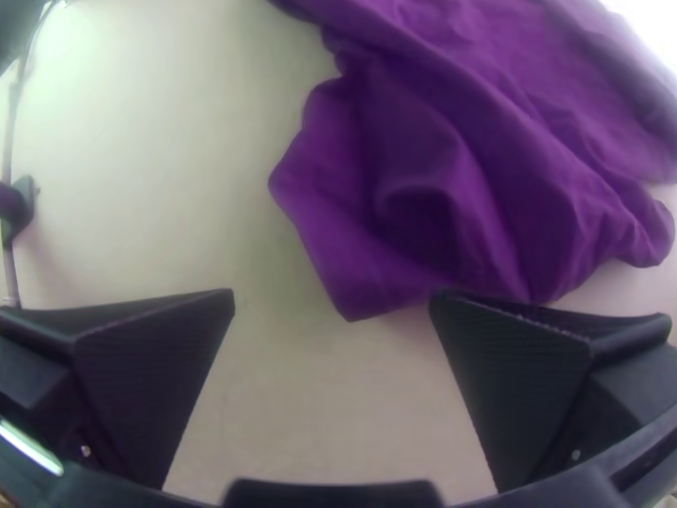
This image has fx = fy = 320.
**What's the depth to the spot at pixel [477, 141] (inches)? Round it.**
5

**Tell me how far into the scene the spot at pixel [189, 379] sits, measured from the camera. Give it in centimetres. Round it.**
8

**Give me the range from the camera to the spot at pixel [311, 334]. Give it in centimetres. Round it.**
16

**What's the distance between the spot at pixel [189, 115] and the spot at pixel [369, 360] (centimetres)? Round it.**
18

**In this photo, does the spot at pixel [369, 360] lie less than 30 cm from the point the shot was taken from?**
yes

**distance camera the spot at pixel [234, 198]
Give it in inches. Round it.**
7

